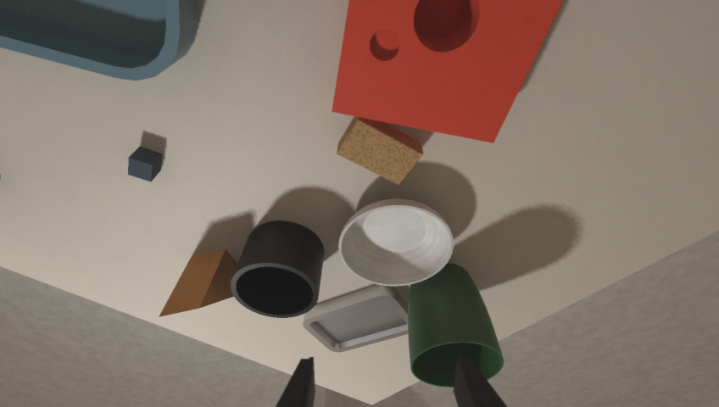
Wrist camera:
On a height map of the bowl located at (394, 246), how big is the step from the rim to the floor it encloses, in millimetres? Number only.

25

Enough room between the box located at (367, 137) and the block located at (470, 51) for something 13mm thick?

No

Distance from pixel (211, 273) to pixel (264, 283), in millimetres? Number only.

52

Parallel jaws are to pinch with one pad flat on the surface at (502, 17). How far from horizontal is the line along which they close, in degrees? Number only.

90

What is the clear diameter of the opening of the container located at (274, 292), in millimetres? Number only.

69

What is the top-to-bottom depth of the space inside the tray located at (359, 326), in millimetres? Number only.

8

